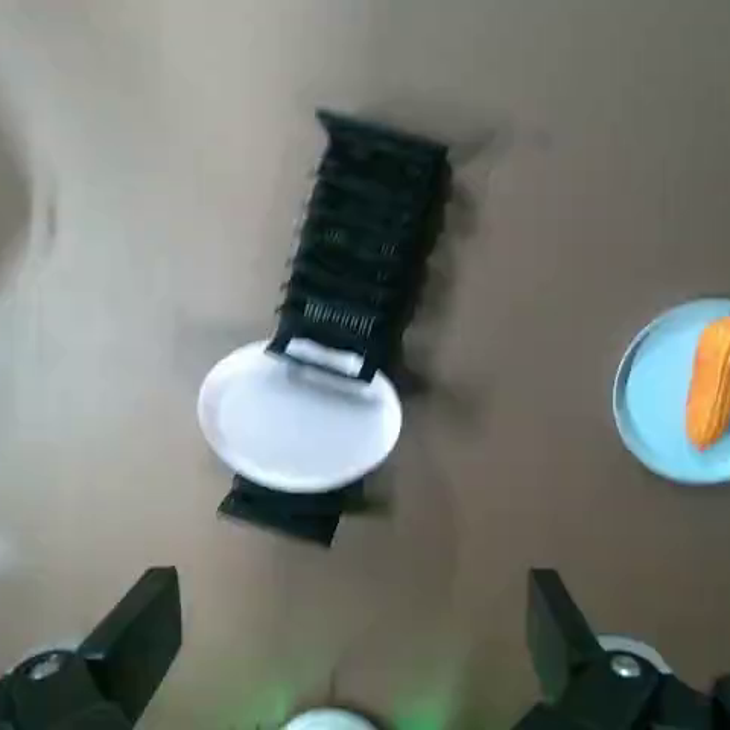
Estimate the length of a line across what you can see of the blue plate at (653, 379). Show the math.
True span: about 18.7 cm
Opposite edges: (709, 300), (709, 482)
Span in the image = 482 - 300 = 182 px
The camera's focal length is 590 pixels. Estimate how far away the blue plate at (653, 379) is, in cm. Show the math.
Depth = focal length * true span / span in the image = 590 * 18.7 / 182 = 60.6 cm
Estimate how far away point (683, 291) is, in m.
0.580
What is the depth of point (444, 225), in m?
0.588
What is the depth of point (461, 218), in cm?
58.5
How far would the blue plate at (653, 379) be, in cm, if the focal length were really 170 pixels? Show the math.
Depth = focal length * true span / span in the image = 170 * 18.7 / 182 = 17.5 cm
